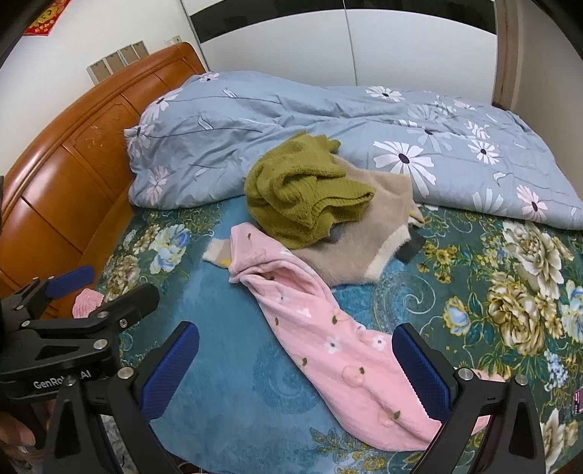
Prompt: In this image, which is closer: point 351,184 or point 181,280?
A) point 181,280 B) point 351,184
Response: B

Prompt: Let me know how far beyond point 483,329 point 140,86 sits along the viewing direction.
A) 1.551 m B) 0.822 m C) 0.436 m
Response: C

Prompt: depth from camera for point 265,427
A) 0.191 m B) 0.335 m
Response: B

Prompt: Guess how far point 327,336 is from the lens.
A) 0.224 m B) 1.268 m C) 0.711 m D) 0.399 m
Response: D

